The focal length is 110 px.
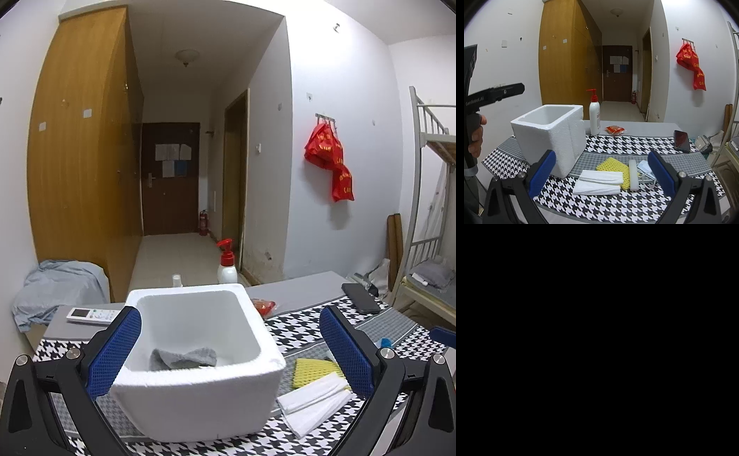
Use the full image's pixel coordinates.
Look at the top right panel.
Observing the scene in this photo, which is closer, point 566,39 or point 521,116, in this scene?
point 521,116

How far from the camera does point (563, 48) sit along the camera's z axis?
1.312m

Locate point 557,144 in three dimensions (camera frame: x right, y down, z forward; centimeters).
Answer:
(-9.9, 7.2, 22.9)

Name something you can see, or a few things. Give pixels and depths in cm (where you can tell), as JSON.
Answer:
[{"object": "face mask", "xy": [644, 169], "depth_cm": 27.0}, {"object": "dark door", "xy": [617, 73], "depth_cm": 367.9}, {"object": "table", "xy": [619, 145], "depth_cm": 40.8}, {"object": "white bar", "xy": [633, 175], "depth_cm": 24.8}, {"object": "dark phone", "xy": [682, 140], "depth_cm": 38.1}, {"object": "red bag", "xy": [692, 66]}]

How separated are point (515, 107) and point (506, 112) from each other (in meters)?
0.153

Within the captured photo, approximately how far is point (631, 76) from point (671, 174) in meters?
3.917

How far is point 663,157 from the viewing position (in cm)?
32.4

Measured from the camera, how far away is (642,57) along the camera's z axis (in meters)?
2.595

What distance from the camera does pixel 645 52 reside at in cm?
231.9

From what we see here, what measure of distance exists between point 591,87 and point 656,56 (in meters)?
1.575

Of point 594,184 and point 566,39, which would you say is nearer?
point 594,184

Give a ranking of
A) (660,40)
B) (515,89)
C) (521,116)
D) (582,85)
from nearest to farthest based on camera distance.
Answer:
(515,89) → (521,116) → (660,40) → (582,85)

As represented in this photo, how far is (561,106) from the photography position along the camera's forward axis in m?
0.366

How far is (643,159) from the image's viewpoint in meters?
0.327

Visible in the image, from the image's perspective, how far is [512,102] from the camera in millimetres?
1029

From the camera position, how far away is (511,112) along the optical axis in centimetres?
102.0

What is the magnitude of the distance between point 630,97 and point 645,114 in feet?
4.235

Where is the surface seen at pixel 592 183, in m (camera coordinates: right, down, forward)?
(-0.024, 0.183, 0.244)
